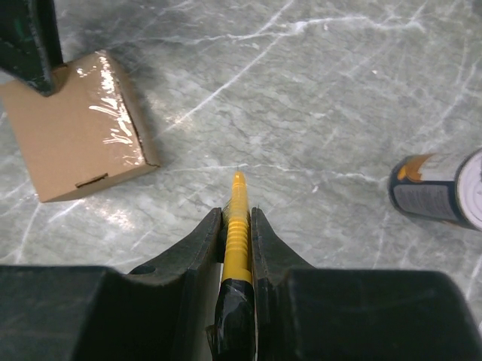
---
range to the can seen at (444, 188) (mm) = 251
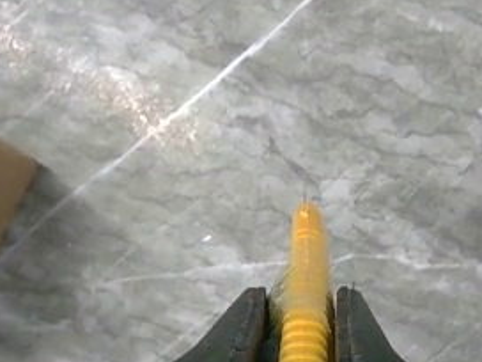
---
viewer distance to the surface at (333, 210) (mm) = 291
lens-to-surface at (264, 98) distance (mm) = 299
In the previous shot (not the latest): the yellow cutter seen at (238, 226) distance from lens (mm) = 127
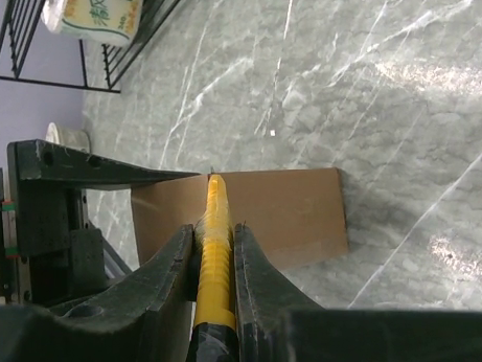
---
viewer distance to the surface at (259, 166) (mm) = 360
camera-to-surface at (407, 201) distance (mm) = 254
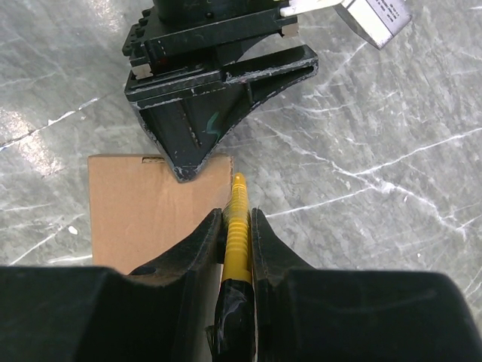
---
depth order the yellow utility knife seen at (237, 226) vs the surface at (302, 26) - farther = surface at (302, 26)
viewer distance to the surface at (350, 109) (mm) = 323
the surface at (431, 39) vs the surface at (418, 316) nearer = surface at (418, 316)
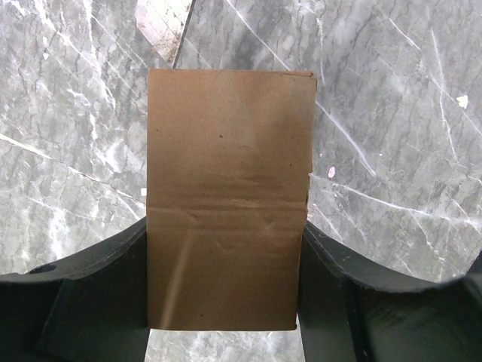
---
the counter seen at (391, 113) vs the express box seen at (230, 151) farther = counter
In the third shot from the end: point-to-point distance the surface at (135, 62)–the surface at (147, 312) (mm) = 534
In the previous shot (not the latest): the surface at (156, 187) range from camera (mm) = 212
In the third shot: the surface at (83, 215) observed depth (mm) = 287
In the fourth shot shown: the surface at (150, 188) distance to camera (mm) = 211
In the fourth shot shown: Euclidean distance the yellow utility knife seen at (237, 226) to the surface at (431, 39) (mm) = 366
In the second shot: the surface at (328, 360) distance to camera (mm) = 117
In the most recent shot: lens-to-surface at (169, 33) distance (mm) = 210
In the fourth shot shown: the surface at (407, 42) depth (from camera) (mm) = 338
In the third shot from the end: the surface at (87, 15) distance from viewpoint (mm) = 466
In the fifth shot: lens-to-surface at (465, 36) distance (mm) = 206
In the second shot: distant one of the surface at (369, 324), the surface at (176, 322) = surface at (176, 322)
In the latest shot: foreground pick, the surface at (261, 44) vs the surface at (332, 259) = surface at (332, 259)
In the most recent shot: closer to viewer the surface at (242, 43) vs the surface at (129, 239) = surface at (129, 239)
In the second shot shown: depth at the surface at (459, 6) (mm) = 297
